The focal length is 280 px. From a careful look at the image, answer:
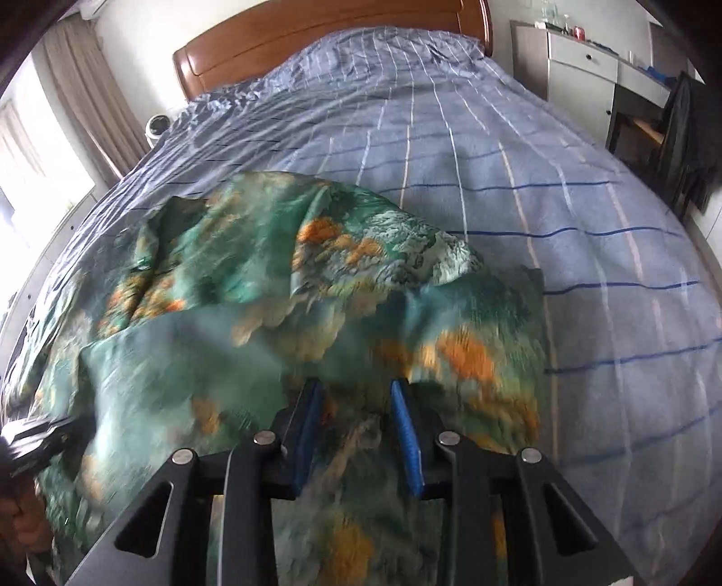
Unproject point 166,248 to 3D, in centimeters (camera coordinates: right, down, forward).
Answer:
(-19.3, -6.4, 23.2)

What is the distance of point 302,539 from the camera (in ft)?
0.221

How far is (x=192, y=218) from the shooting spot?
10.07 inches

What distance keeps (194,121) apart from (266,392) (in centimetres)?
141.7

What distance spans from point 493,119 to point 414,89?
0.900 ft

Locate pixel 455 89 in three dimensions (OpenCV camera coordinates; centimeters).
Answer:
(22.1, -48.7, 43.6)

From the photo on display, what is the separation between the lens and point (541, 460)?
0.182ft

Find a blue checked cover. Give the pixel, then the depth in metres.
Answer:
(518,157), 0.205 metres

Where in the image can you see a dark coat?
(686,135)

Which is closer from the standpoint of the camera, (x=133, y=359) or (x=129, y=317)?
(x=133, y=359)

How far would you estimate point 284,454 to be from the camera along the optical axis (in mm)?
65

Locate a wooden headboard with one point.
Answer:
[315, 40]

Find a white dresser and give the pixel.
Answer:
[582,59]

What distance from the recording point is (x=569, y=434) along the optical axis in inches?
3.68

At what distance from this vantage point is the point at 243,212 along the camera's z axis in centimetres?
20.0

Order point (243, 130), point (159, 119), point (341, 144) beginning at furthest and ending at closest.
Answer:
1. point (159, 119)
2. point (243, 130)
3. point (341, 144)

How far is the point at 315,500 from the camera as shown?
0.246 feet

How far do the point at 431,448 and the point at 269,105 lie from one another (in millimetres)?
995

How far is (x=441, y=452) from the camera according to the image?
0.213 feet

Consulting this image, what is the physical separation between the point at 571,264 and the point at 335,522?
189 millimetres

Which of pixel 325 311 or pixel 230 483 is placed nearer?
pixel 230 483
